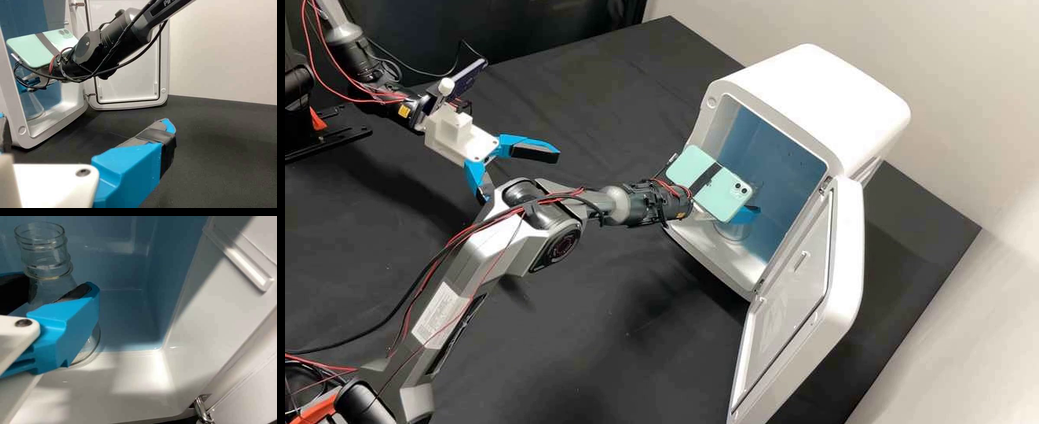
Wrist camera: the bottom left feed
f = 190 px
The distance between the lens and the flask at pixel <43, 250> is 139 mm.
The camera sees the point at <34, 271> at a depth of 147 mm.
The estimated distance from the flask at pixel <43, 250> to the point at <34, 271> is 19 mm.
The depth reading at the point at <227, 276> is 121 mm.
